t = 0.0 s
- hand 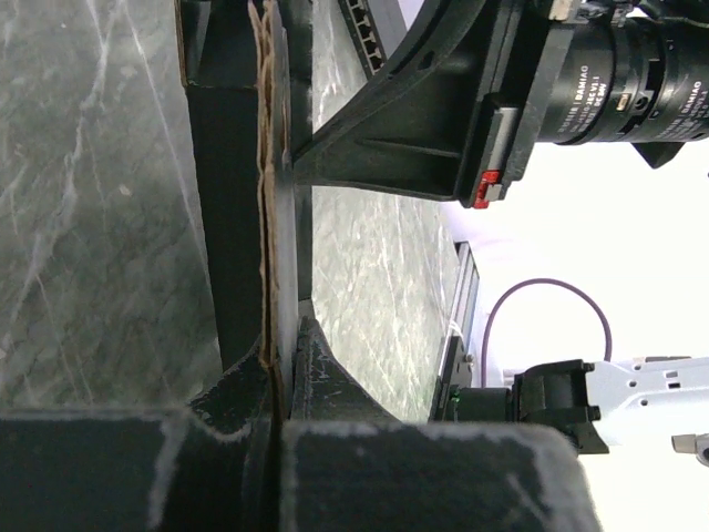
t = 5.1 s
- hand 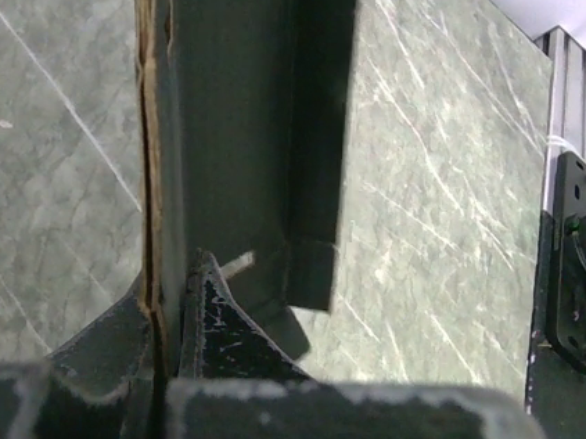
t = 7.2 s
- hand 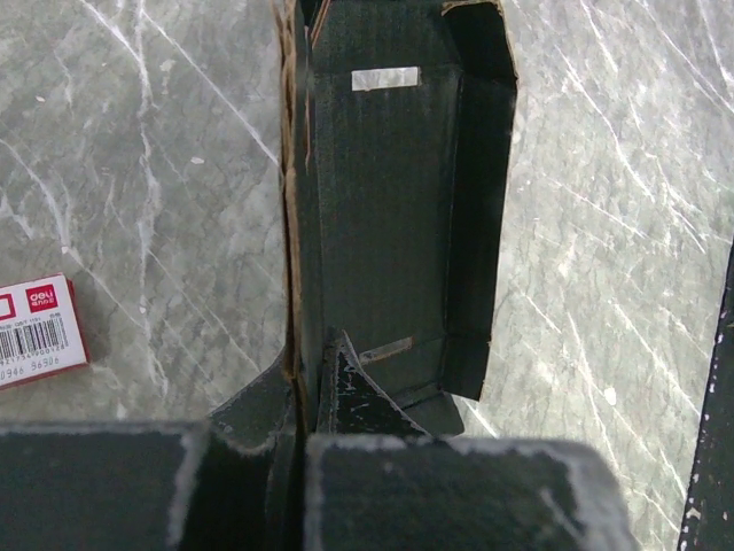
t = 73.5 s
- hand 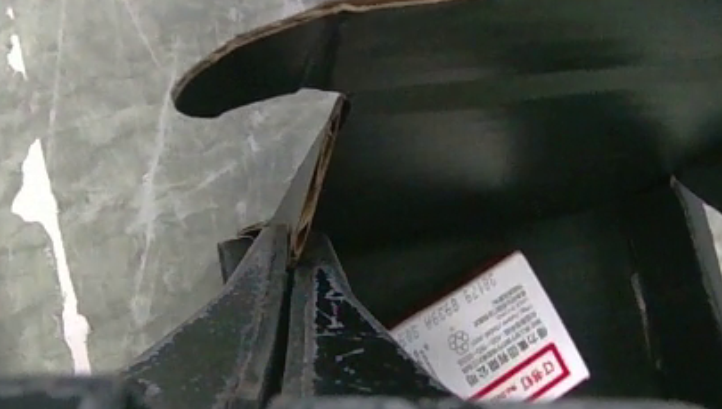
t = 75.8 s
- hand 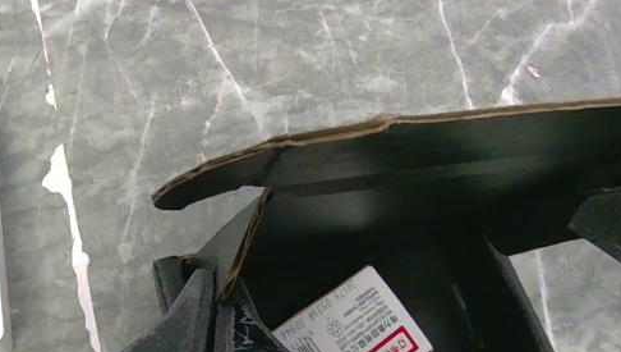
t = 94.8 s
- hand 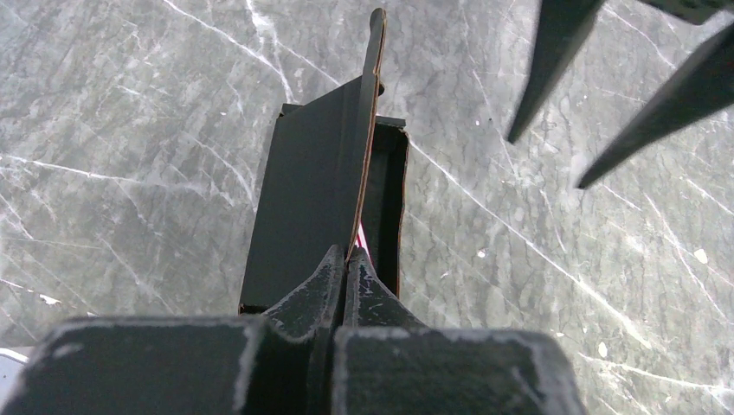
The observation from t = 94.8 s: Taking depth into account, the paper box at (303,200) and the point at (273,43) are 15.7 centimetres apart.
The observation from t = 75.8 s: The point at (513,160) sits 14.4 centimetres from the camera.
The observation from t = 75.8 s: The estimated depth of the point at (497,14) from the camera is 34.8 centimetres.
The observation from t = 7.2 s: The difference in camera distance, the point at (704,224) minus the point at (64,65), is 14.5 centimetres.
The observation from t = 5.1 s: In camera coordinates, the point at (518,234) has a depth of 47.7 centimetres.
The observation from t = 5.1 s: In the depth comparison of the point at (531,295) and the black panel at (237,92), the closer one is the black panel at (237,92).
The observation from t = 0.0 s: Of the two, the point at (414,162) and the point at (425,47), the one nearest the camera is the point at (425,47).
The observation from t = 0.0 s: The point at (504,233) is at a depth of 71.3 centimetres.
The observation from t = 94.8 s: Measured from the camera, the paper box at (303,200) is 18.7 centimetres away.
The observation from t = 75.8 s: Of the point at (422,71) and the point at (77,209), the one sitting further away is the point at (422,71).
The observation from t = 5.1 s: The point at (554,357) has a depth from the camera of 44.3 centimetres.
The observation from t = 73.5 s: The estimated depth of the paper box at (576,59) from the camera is 11.9 centimetres.
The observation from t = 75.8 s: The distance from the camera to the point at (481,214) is 20.1 centimetres.
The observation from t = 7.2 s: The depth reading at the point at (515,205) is 31.4 centimetres.
